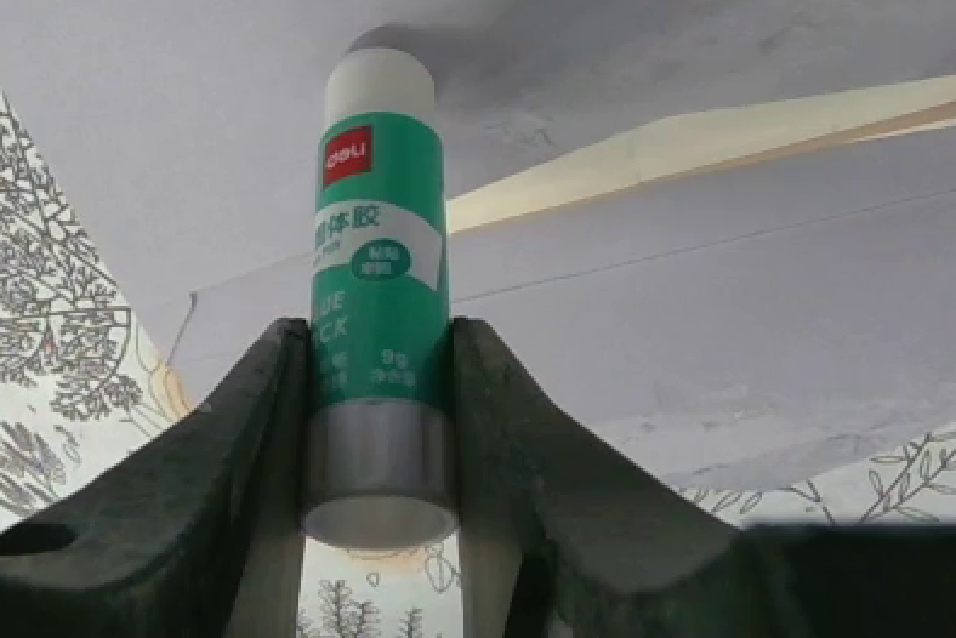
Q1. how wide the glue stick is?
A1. Around 1.8 cm across.

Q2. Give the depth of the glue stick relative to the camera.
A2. Depth: 12.5 cm.

